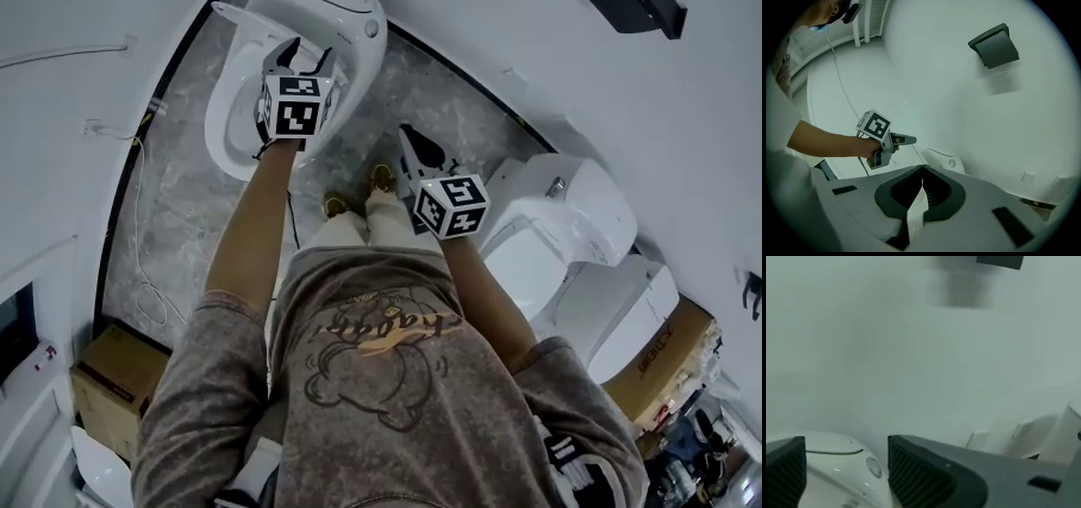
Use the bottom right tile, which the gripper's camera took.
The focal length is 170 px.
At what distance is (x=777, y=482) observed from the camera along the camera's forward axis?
5.3 centimetres

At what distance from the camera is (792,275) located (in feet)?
0.953

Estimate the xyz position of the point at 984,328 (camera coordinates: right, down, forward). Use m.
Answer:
(0.194, -0.155, 0.535)

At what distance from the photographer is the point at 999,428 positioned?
80.1cm

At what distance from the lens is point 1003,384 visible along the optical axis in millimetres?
674

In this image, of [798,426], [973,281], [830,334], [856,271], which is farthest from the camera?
[798,426]

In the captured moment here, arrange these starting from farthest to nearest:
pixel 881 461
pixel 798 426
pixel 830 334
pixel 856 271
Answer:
1. pixel 881 461
2. pixel 798 426
3. pixel 830 334
4. pixel 856 271

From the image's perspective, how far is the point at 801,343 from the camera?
1.265 ft

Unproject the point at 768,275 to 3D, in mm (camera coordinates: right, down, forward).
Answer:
(-383, -286, 263)

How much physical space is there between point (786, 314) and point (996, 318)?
0.623 m

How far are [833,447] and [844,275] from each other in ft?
1.354

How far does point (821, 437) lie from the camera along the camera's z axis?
318mm

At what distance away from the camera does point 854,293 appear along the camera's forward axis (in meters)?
0.372

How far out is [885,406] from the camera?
0.572 metres

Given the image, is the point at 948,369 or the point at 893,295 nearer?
the point at 893,295

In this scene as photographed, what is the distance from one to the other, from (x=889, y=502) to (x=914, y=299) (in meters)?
0.488

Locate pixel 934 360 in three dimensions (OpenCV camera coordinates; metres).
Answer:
(0.033, -0.062, 0.536)

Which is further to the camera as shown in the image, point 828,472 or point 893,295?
point 893,295

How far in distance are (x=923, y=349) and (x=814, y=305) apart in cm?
33.6

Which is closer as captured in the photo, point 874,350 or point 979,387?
point 874,350

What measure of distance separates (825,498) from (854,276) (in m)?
0.533

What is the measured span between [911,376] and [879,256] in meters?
0.356

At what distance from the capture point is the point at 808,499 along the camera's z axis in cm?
29.1
